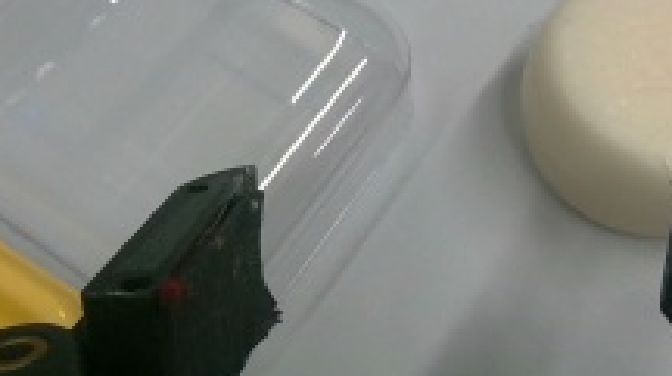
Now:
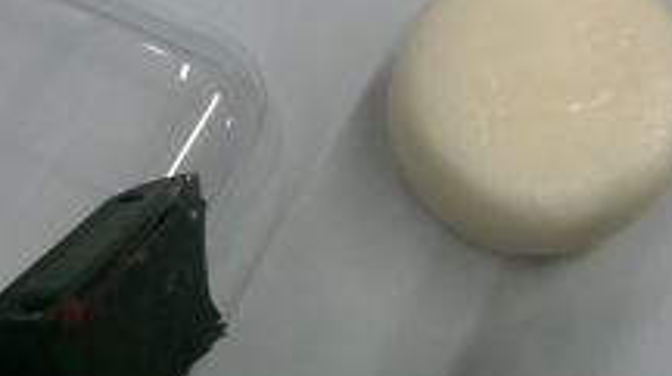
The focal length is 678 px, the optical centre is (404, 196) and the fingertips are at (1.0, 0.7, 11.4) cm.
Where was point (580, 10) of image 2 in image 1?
out of view
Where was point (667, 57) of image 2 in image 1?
out of view
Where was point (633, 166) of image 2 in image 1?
out of view
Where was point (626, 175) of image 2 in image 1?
out of view
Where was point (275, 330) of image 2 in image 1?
[385, 286]
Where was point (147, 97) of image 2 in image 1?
[295, 62]
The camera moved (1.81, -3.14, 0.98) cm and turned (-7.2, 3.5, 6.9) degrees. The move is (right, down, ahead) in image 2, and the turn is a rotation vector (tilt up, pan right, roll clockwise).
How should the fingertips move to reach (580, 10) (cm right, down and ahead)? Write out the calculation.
Same point in image 1: out of view, so can't triangulate
Depth ≈ 14.0 cm
Right of the camera = (x − centre x) × depth / focal length = (580 − 404) × 14.0 / 678 = 3.6 cm
Down from the camera = (y − centre y) × depth / focal length = (10 − 196) × 14.0 / 678 = -3.8 cm
Offset = (right, down, depth) − fingertips = (3.6, -3.8, 14.0) − (1.0, 0.7, 11.4) = (2.6, -4.5, 2.6) cm
Between the fingers? no
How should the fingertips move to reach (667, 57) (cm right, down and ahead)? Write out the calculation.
Same point in image 1: out of view, so can't triangulate
Depth ≈ 13.7 cm
Right of the camera = (x − centre x) × depth / focal length = (667 − 404) × 13.7 / 678 = 5.3 cm
Down from the camera = (y − centre y) × depth / focal length = (57 − 196) × 13.7 / 678 = -2.8 cm
Offset = (right, down, depth) − fingertips = (5.3, -2.8, 13.7) − (1.0, 0.7, 11.4) = (4.3, -3.5, 2.3) cm
Between the fingers? no
